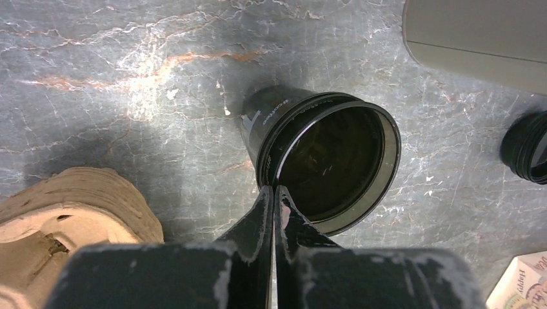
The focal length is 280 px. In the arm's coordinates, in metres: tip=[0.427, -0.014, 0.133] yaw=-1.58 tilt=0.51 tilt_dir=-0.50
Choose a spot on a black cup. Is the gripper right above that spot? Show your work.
Black cup: pixel (322, 138)
Spot straight below the gripper: (243, 126)
Offset right in the image ≈ 0.053 m
Offset up in the image ≈ 0.002 m
Image right, in the arm's axes = (cos(yaw), sin(yaw)) = (cos(-1.58), sin(-1.58)) = (-0.009, -1.000)
Image up, in the arm's axes = (-sin(yaw), cos(yaw)) = (1.000, -0.009)
Move = offset right * image right + offset up * image up = 0.053 * (-0.009, -1.000) + 0.002 * (1.000, -0.009) = (0.002, -0.053) m
Target = tip + move = (0.427, -0.014) + (0.002, -0.053) = (0.429, -0.067) m
Distance to move = sqrt(0.002^2 + (-0.053)^2) = 0.053 m
Lined up (within 0.02 m)? 0.053 >= 0.02, so no
